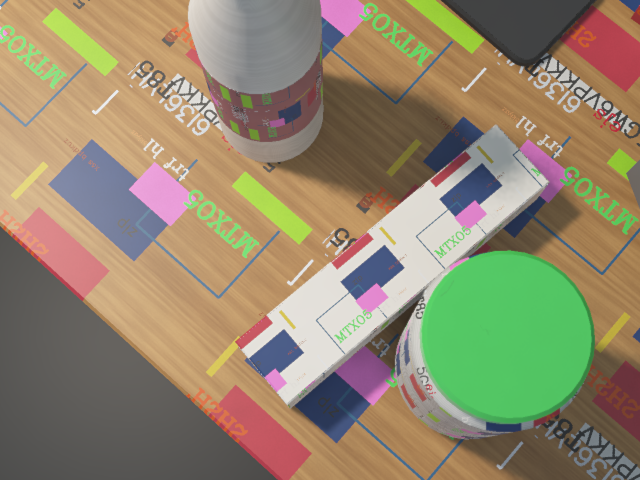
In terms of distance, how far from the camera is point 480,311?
44.9 cm

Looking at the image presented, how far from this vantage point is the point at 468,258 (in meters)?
0.47

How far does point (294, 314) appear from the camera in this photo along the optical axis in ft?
1.82

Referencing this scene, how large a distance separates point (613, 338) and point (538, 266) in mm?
160

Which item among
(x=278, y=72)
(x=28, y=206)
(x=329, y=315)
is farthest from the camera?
(x=28, y=206)

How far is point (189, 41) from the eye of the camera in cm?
62.8

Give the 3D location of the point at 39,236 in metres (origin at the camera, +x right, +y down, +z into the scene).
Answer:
(-0.157, -0.002, 0.605)

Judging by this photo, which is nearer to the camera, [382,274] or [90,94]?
[382,274]

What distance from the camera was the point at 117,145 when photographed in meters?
0.62

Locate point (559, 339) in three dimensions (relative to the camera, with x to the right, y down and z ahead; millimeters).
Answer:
(99, 41, 446)

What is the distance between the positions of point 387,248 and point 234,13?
168mm

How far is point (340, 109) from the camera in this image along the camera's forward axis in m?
0.62

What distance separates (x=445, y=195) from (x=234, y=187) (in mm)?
122

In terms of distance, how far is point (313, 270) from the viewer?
0.60m

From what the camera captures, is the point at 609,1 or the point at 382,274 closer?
the point at 382,274

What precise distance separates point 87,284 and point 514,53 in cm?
27.4

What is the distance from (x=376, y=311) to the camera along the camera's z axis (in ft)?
1.82
